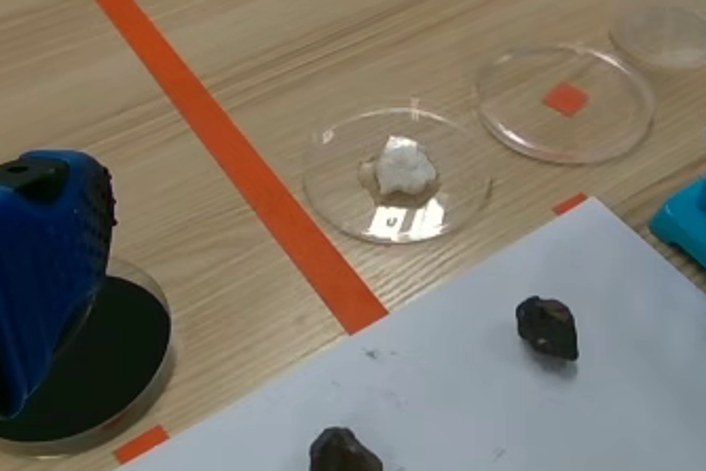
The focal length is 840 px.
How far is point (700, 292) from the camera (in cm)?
35.6
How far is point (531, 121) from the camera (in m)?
0.433
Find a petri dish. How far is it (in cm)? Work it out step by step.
Location: (561, 102)
Opposite edges: (478, 104), (652, 104)
Size in the image = 652 - 478 = 174 px
True size ≈ 9.2 cm
Depth = focal length * true size / size in the image = 840 * 9.2 / 174 = 44.4 cm
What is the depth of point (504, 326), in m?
0.346
